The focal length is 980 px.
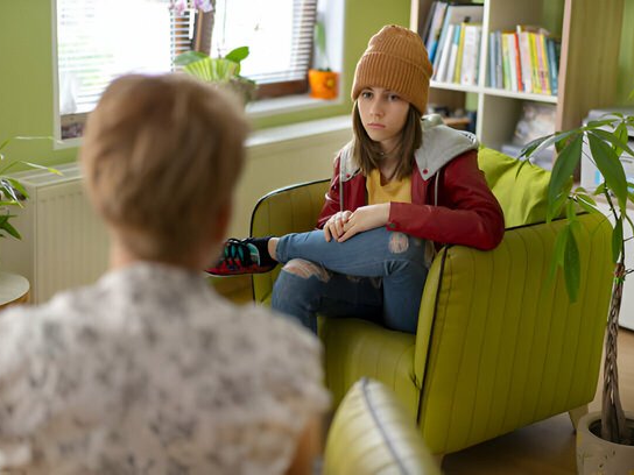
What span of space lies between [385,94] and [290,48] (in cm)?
216

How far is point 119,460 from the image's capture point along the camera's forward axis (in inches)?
37.7

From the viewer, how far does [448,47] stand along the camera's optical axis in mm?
4208

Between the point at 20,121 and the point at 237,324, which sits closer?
the point at 237,324

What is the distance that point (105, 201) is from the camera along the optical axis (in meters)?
0.92

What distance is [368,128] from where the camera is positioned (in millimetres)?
2497

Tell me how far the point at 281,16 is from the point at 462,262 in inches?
98.1

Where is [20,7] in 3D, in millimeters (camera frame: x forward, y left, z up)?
(3230, 970, 753)

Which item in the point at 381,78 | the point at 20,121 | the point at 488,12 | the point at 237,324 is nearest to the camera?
the point at 237,324

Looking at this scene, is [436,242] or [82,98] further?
[82,98]

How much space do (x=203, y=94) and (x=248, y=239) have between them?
1.66 metres

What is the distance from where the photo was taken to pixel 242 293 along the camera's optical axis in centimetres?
407

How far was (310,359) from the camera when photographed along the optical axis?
3.20 ft

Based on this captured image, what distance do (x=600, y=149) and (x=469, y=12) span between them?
2.22 meters

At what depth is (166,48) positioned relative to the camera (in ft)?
13.1

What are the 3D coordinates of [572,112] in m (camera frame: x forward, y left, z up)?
(3.78, -0.99, 0.48)

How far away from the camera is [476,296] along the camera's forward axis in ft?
7.59

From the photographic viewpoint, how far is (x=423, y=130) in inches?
99.7

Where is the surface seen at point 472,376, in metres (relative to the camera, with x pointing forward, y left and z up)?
(2.40, -0.38, -0.34)

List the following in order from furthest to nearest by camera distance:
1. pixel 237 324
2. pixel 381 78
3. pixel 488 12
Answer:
pixel 488 12 > pixel 381 78 > pixel 237 324

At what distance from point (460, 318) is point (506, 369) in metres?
0.25

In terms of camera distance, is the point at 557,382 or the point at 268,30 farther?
the point at 268,30

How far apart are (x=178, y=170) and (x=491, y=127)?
11.2 feet
